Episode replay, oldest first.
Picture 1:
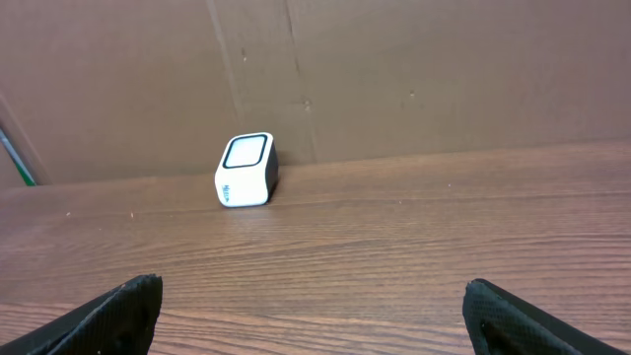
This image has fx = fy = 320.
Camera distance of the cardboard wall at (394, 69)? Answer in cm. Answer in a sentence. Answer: The estimated depth of the cardboard wall at (394, 69) from the camera is 55.1cm.
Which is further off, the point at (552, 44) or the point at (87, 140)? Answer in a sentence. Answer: From the camera's viewpoint, the farther of the point at (552, 44) and the point at (87, 140) is the point at (87, 140).
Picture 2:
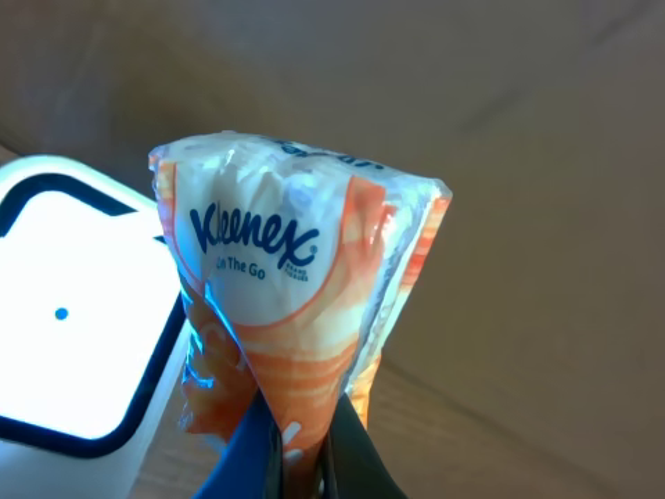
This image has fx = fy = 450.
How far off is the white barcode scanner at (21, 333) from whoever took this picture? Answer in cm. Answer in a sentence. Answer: The white barcode scanner at (21, 333) sits 13.6cm from the camera.
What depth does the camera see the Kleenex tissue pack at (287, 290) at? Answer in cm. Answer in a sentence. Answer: Looking through the camera, the Kleenex tissue pack at (287, 290) is about 7.3cm away.
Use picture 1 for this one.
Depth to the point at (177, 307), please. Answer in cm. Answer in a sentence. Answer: From the lens, the point at (177, 307) is about 35.7cm away.
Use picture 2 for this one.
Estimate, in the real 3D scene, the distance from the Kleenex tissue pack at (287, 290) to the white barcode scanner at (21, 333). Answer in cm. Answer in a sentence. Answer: The vector from the Kleenex tissue pack at (287, 290) to the white barcode scanner at (21, 333) has a length of 11.2cm.
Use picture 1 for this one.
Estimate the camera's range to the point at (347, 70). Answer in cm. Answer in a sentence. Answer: From where the picture was taken, the point at (347, 70) is about 57.0cm away.
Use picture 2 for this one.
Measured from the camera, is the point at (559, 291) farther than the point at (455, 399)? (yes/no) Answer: no
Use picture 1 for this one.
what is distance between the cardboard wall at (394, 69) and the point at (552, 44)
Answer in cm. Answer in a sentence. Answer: In the real scene, the cardboard wall at (394, 69) and the point at (552, 44) are separated by 23.6cm, point to point.
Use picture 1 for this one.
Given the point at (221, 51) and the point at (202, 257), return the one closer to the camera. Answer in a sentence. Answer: When the point at (221, 51) and the point at (202, 257) are compared by distance to the camera, the closer is the point at (202, 257).
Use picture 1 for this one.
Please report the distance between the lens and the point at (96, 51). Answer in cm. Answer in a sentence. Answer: The camera is separated from the point at (96, 51) by 67.1cm.
